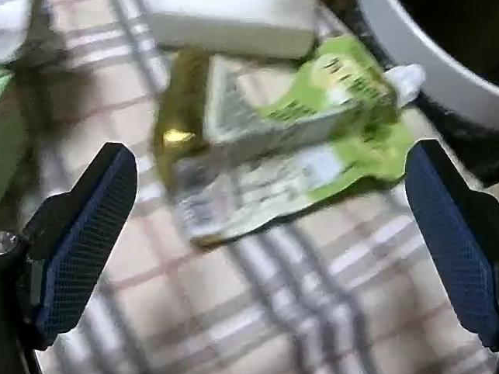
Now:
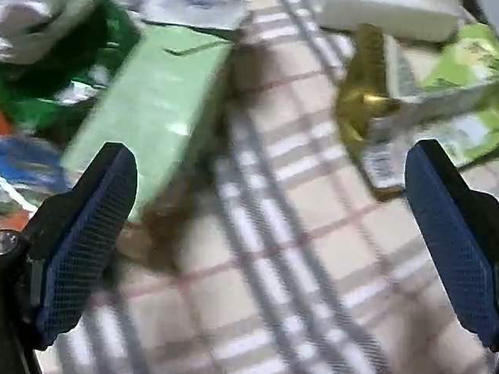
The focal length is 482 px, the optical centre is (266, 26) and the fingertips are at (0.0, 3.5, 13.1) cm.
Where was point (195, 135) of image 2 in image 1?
out of view
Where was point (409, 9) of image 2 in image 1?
[251, 25]
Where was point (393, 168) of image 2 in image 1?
[213, 213]
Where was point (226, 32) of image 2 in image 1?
[4, 64]
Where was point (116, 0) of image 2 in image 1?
out of view
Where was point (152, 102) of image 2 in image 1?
out of view
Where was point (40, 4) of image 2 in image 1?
out of view
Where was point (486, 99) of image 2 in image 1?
[343, 128]
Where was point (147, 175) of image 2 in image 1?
out of view
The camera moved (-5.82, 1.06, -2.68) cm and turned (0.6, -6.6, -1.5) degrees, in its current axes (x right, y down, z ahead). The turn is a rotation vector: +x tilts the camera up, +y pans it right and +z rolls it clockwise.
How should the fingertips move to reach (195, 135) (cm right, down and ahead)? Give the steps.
Match in image 1: out of view, so can't triangulate
Depth by eye ≈ 17.1 cm
Right of the camera ≈ -2.6 cm
Down from the camera ≈ 4.0 cm
Offset = (right, down, depth) - fingertips = (-2.6, 4.0, 17.1) - (0.0, 3.5, 13.1) = (-2.6, 0.5, 4.0) cm
If I closed now, would that point be between the fingertips? no
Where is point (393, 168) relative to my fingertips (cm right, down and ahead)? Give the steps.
Match in image 1: (213, 213)
Lens distortion: too large to triangulate
Depth by eye ≈ 20.0 cm
Right of the camera ≈ 5.6 cm
Down from the camera ≈ 6.3 cm
Offset = (right, down, depth) - fingertips = (5.6, 6.3, 20.0) - (0.0, 3.5, 13.1) = (5.6, 2.8, 6.9) cm
If I closed now, would that point be between the fingertips? no
